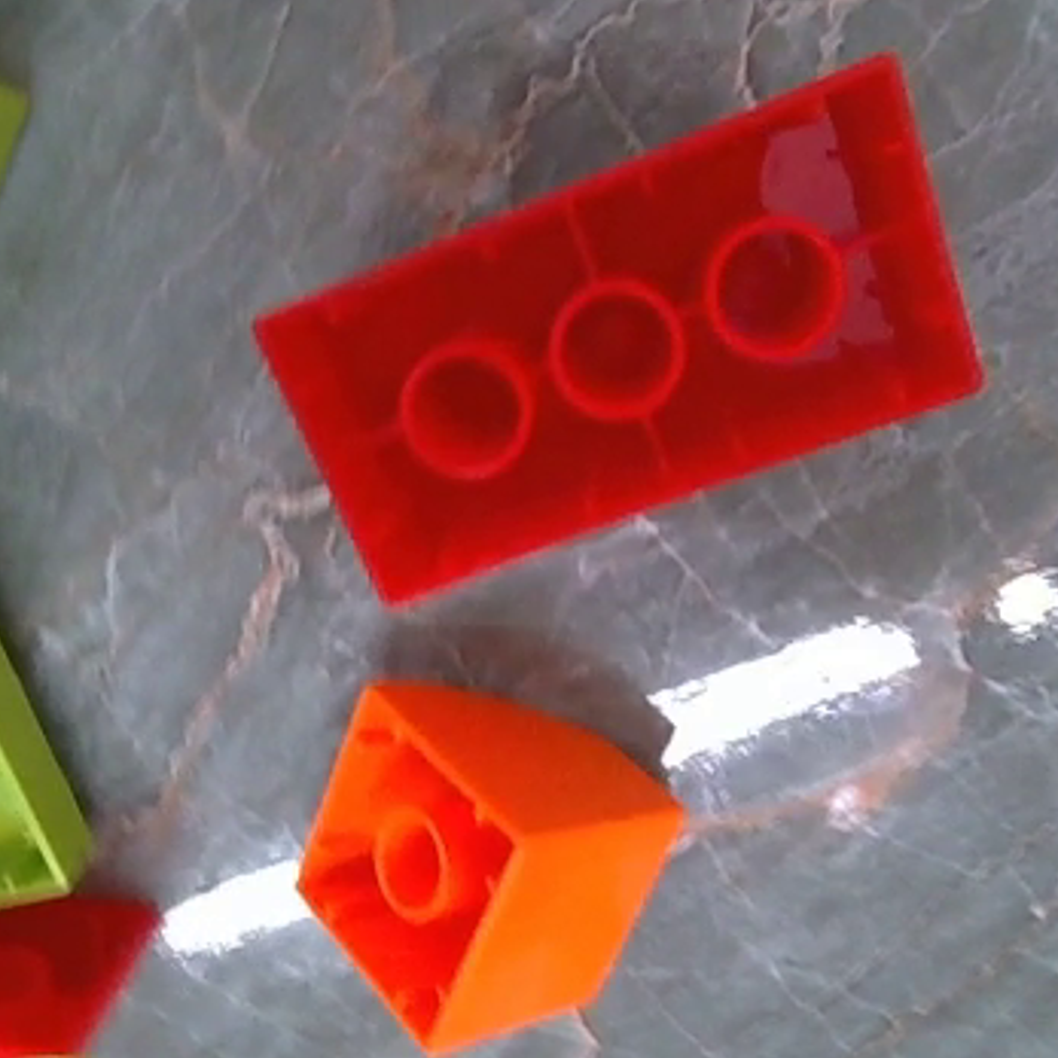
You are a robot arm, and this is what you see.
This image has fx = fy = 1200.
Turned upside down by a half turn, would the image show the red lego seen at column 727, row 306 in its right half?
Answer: No
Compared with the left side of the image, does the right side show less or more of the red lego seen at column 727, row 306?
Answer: More
